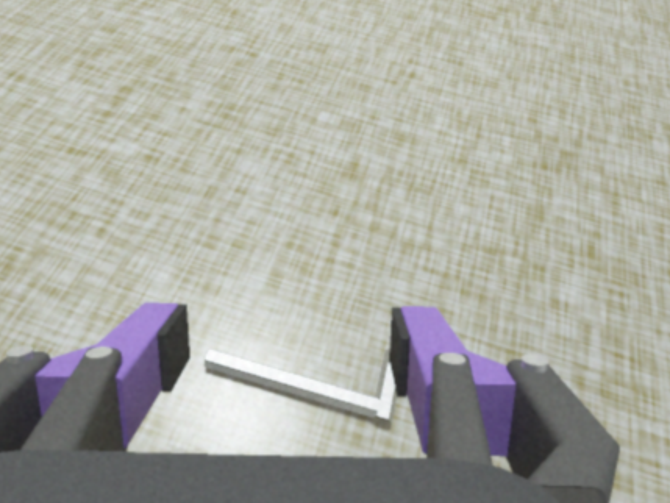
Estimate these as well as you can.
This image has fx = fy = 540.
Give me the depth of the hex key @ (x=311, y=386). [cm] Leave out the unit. 17.8
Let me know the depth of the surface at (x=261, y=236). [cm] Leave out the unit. 22.0
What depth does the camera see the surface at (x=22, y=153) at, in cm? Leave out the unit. 23.1
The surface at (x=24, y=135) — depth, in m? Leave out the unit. 0.237
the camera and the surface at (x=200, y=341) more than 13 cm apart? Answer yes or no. Yes.
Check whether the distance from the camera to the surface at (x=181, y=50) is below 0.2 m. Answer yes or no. No.
